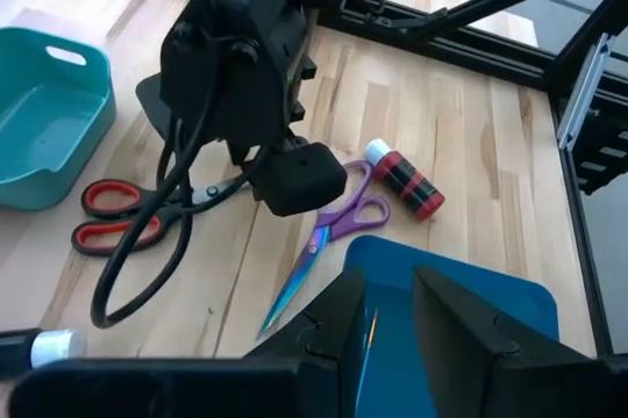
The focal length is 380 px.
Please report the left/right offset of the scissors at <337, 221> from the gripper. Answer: 1.1 inches left.
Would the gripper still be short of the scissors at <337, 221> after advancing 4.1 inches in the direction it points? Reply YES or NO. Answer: YES.
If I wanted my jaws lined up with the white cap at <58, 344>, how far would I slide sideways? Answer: 8.4 inches left.
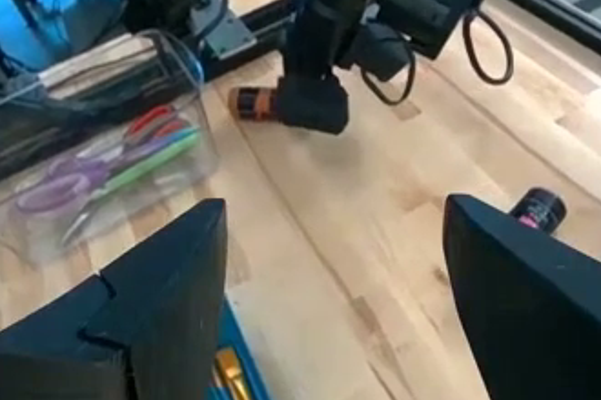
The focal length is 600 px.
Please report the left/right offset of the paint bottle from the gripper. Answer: 7.0 inches right.
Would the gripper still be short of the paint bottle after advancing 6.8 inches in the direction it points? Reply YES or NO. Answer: YES.
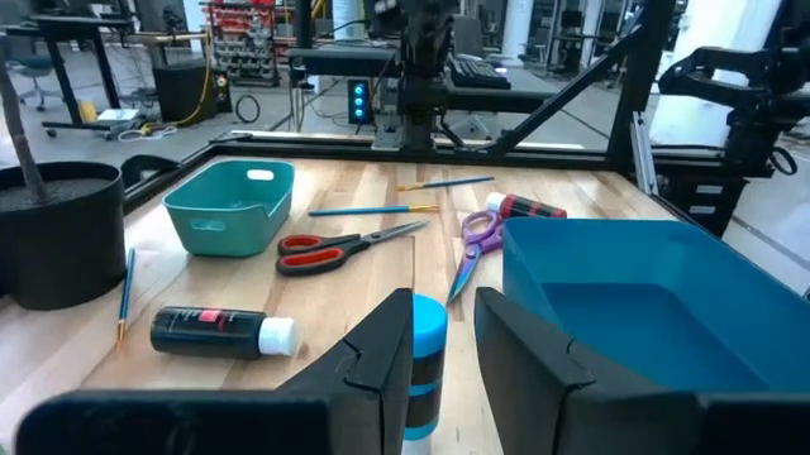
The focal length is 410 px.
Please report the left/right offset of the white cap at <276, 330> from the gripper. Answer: 4.1 inches left.
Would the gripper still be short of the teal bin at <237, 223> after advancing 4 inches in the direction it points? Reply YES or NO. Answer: YES.
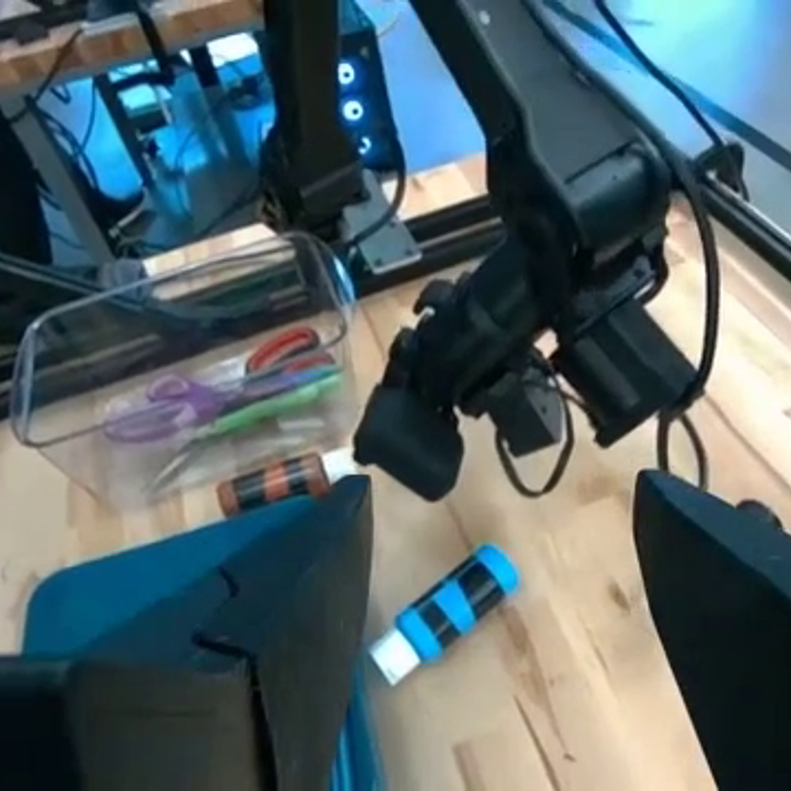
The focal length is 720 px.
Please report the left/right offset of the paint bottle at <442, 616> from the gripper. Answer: 0.6 inches left.
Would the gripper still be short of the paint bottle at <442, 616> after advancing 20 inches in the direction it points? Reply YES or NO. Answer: NO.
